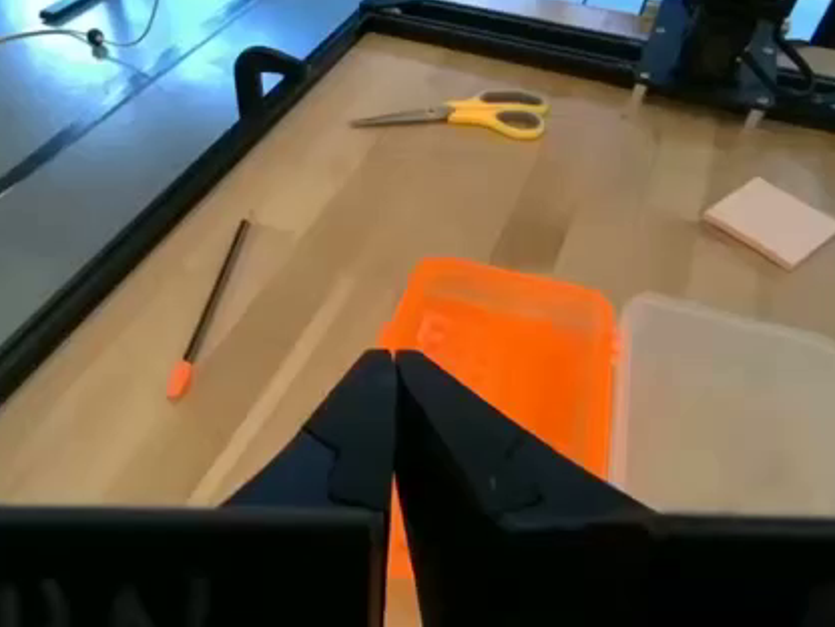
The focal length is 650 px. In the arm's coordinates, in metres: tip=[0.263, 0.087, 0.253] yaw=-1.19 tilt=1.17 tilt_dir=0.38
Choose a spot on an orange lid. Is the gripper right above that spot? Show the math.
Orange lid: at (516, 328)
Where the gripper would land: below the image
Offset right in the image ≈ 0.113 m
Offset up in the image ≈ 0.228 m
Image right, in the arm's axes = (cos(yaw), sin(yaw)) = (cos(-1.19), sin(-1.19)) = (0.372, -0.928)
Image up, in the arm's axes = (-sin(yaw), cos(yaw)) = (0.928, 0.372)
Move = offset right × image right + offset up × image up = 0.113 × (0.372, -0.928) + 0.228 × (0.928, 0.372) = (0.254, -0.020) m
Goal = tip + move = (0.263, 0.087) + (0.254, -0.020) = (0.517, 0.067) m
Length of the move = √(0.254² + (-0.020)²) = 0.255 m
Lined up (within 0.02 m)? 0.255 ≥ 0.02, so no
